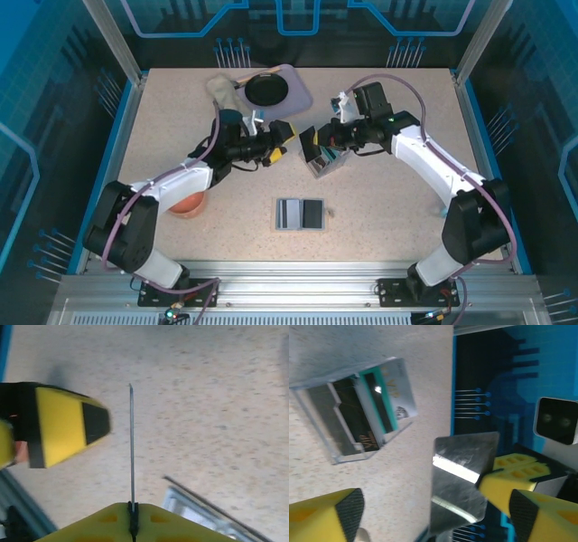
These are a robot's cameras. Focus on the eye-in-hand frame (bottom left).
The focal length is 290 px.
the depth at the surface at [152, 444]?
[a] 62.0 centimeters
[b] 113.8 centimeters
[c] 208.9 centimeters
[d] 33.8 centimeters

[d] 33.8 centimeters

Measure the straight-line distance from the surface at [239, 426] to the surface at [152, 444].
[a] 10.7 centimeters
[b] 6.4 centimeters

[a] 10.7 centimeters

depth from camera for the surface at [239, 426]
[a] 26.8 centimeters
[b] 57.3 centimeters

[a] 26.8 centimeters

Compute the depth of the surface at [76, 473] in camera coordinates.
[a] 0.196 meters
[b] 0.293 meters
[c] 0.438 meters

[c] 0.438 meters

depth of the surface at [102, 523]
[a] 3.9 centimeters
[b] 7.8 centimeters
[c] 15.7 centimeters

[b] 7.8 centimeters

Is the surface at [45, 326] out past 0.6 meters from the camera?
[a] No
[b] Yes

[a] No

